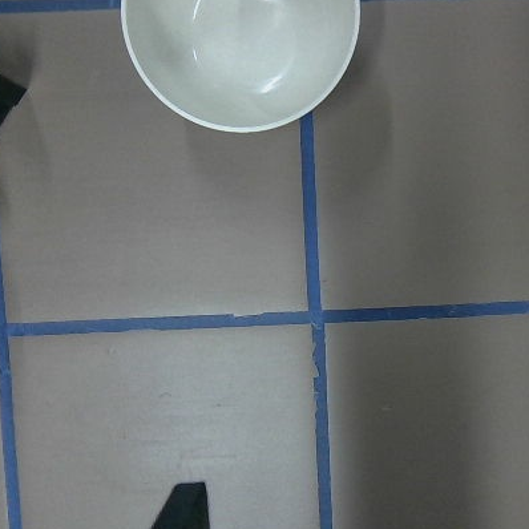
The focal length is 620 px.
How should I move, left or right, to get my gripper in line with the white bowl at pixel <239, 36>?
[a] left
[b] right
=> a
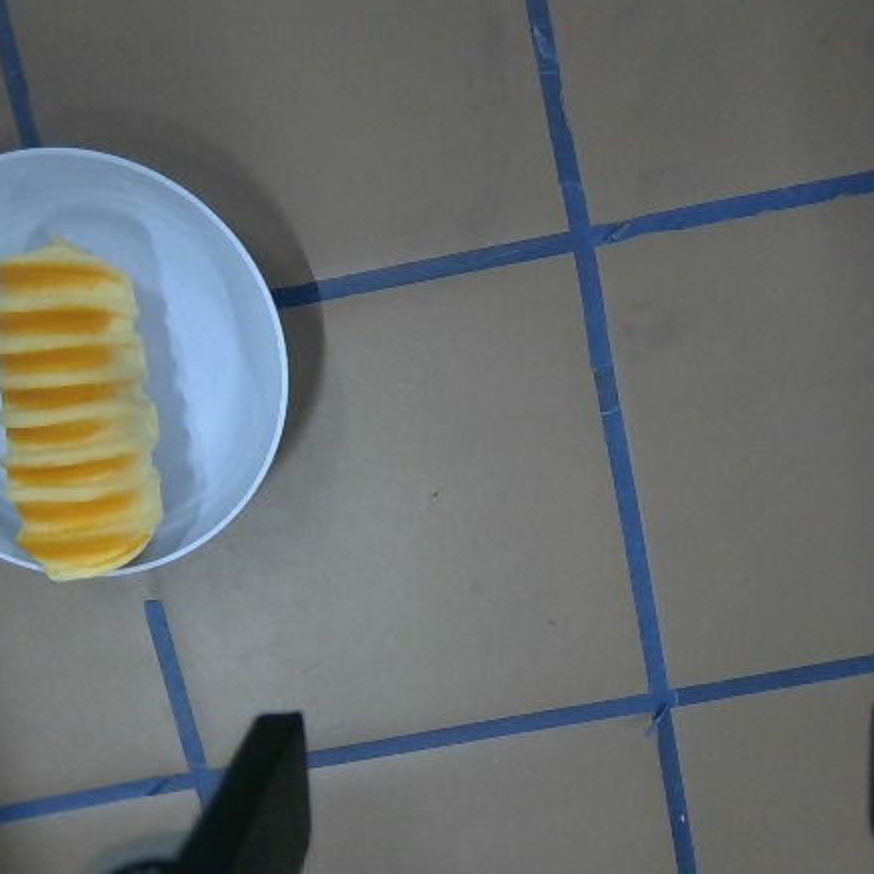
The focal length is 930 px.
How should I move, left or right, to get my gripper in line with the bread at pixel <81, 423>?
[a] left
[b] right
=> a
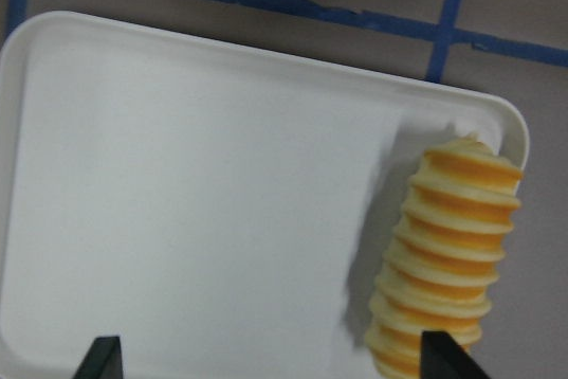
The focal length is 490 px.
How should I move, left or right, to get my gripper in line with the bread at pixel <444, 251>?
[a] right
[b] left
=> a
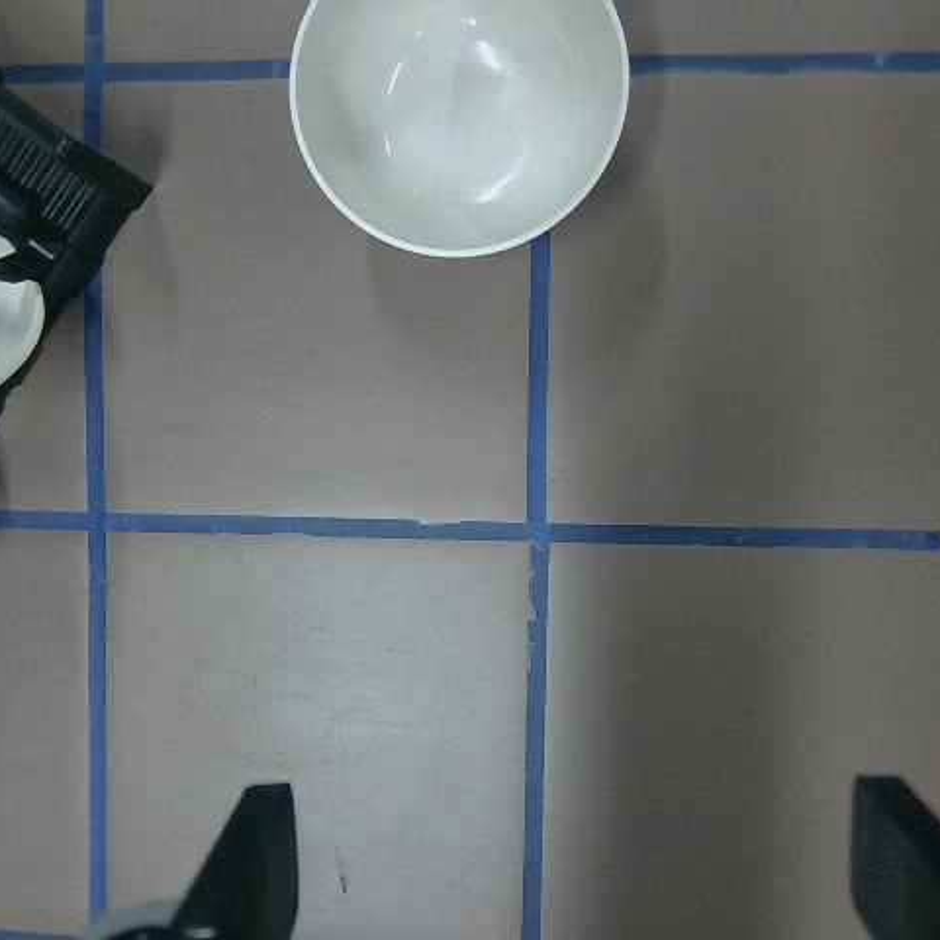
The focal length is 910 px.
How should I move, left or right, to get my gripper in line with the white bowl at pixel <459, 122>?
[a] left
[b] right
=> a
